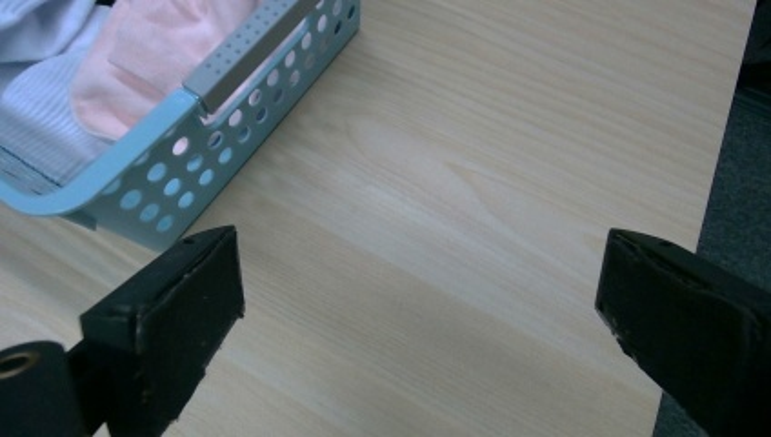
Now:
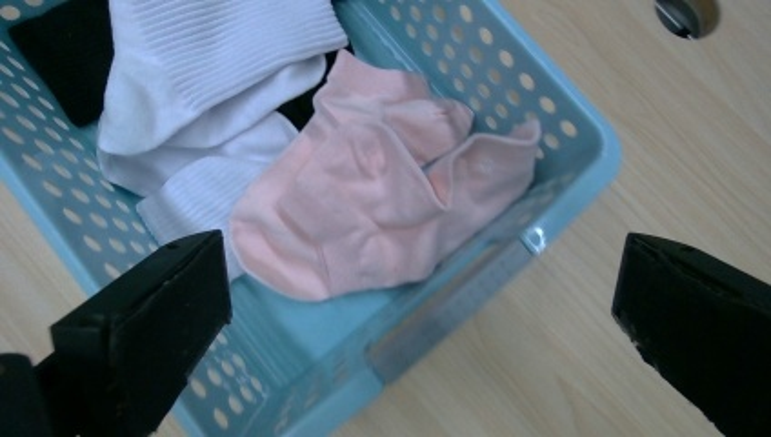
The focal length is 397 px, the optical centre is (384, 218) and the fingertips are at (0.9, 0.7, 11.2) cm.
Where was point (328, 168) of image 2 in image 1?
[147, 15]
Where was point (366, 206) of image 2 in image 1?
[198, 46]
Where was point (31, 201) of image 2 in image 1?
out of view
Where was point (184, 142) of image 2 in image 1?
[15, 56]
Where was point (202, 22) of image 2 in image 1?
out of view
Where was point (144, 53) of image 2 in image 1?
out of view
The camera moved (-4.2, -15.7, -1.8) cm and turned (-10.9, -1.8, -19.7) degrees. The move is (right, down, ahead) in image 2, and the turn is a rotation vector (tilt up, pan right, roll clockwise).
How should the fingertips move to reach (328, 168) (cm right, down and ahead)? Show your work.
Same point in image 1: (147, 15)
Lens distortion: small
With the camera's turn undone = (147, 15) rotated by (10.9, 1.8, 19.7) degrees = (236, -166)
Parallax in y = -166 - 168 = -334 px
Pixels from centre = -166 - 218 = -384 px
Depth = (focal length * move down - pixels from centre * move ahead) / parallax = (397 * (-15.7) - (-384) * (-1.8)) / (-334) = (-6232.9 - 691.2) / (-334) = -6924.1 / (-334) = 20.7 cm
Right of the camera = (x - centre x) * depth / focal length = (328 - 384) * 20.7 / 397 = -2.9 cm
Down from the camera = (y - centre y) * depth / focal length = (168 - 218) * 20.7 / 397 = -2.6 cm
Offset = (right, down, depth) - fingertips = (-2.9, -2.6, 20.7) - (0.9, 0.7, 11.2) = (-3.8, -3.3, 9.5) cm
Between the fingers? no
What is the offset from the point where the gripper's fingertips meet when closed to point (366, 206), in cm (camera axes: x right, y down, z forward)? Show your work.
Same point in image 1: (198, 46)
Lens distortion: small
With the camera's turn undone = (198, 46) rotated by (10.9, 1.8, 19.7) degrees = (280, -108)
Parallax in y = -108 - 206 = -314 px
Pixels from centre = -108 - 218 = -326 px
Depth = (focal length * move down - pixels from centre * move ahead) / parallax = (397 * (-15.7) - (-326) * (-1.8)) / (-314) = (-6232.9 - 586.8) / (-314) = -6819.7 / (-314) = 21.7 cm
Right of the camera = (x - centre x) * depth / focal length = (366 - 384) * 21.7 / 397 = -1.0 cm
Down from the camera = (y - centre y) * depth / focal length = (206 - 218) * 21.7 / 397 = -0.7 cm
Offset = (right, down, depth) - fingertips = (-1.0, -0.7, 21.7) - (0.9, 0.7, 11.2) = (-1.9, -1.4, 10.5) cm
Between the fingers? no
